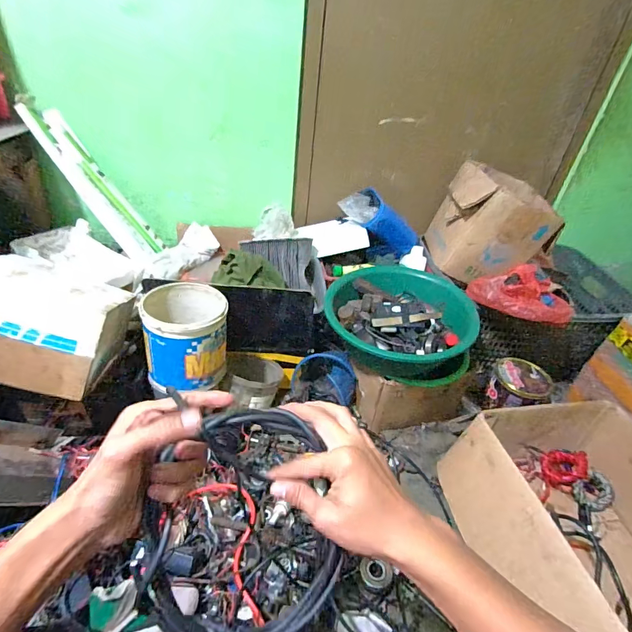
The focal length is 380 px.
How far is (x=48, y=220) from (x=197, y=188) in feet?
1.413

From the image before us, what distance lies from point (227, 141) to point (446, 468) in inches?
43.88

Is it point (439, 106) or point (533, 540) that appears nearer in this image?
point (533, 540)

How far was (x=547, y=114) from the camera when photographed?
1.157 m

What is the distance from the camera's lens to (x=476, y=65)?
1127 millimetres

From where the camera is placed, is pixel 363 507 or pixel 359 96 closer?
pixel 363 507

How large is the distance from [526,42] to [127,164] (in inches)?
46.10

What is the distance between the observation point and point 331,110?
1.103m

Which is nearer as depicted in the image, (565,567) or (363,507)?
(363,507)

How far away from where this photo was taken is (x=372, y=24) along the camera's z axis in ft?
3.314

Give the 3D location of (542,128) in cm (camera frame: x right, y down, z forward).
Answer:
(68.5, -56.6, 118.1)

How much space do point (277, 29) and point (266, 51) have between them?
0.061m

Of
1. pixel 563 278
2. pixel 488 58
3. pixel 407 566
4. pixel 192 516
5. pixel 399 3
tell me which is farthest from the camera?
pixel 563 278

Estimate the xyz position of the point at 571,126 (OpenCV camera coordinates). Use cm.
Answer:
(75.6, -55.9, 115.9)

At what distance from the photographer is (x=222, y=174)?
125.2 centimetres

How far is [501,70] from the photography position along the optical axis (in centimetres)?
113.0

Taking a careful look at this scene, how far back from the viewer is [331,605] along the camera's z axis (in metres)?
0.680

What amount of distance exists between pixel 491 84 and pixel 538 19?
0.170m

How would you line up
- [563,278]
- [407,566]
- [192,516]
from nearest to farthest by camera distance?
[407,566] < [192,516] < [563,278]

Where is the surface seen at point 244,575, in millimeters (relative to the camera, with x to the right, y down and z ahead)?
(-133, 480, 695)

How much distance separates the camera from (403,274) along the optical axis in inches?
40.64

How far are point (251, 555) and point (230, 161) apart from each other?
3.604 feet

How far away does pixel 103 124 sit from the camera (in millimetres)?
1064
